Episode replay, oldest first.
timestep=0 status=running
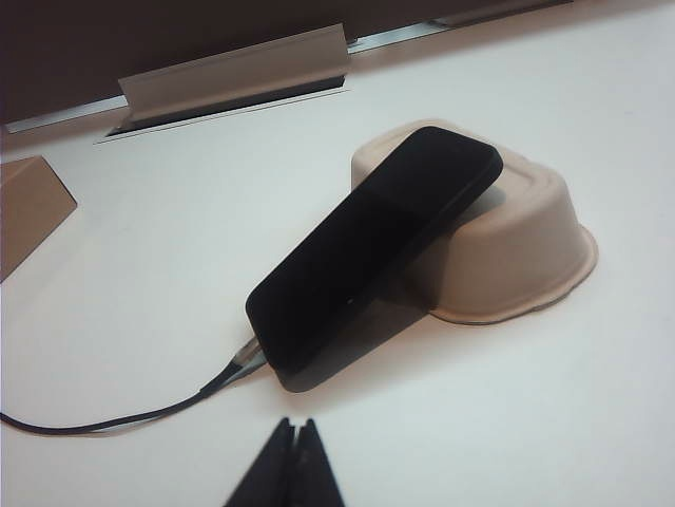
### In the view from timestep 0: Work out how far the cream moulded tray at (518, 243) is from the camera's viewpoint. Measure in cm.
25.2 cm

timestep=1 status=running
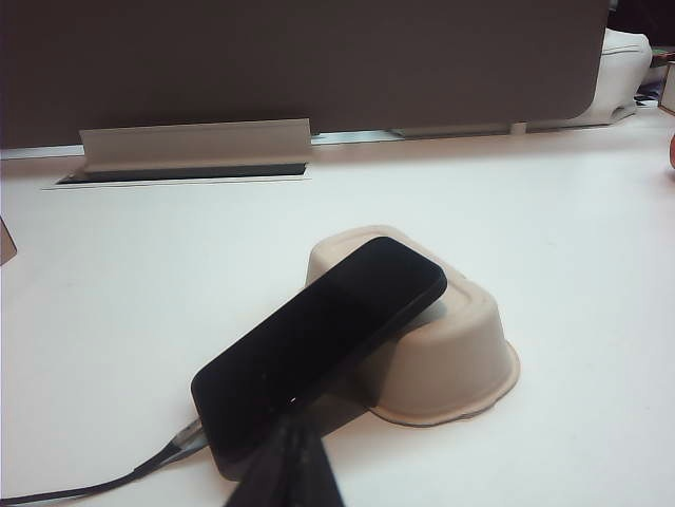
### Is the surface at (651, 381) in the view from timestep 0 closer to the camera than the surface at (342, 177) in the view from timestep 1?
yes

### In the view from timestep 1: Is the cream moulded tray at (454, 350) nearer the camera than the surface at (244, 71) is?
yes

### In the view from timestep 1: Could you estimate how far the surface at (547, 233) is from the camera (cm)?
47.4 cm

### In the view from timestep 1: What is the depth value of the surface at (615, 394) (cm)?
29.6 cm

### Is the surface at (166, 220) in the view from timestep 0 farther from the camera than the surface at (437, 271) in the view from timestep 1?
yes

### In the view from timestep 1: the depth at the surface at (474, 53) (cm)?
69.1 cm

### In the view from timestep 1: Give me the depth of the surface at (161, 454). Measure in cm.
27.3 cm

